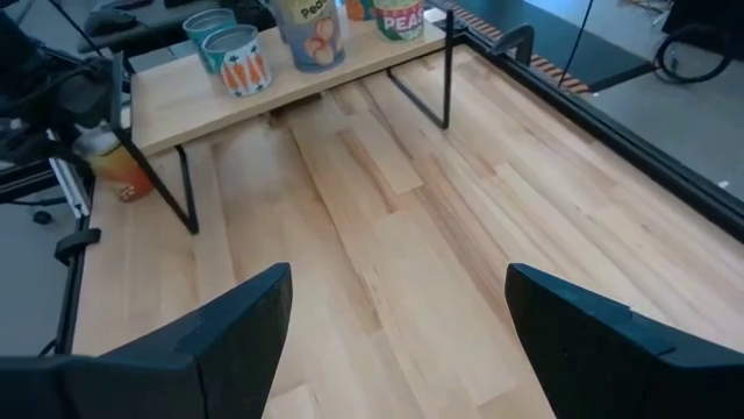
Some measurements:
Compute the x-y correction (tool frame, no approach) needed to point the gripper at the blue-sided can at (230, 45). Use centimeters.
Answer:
17.2 centimetres left, 8.3 centimetres up
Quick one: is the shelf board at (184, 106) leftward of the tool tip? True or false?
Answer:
true
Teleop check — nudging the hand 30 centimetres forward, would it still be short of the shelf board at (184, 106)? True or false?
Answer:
true
